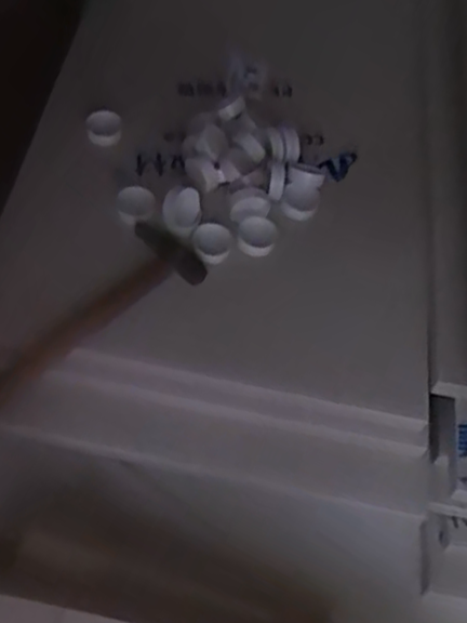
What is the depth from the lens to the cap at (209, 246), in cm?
68.9
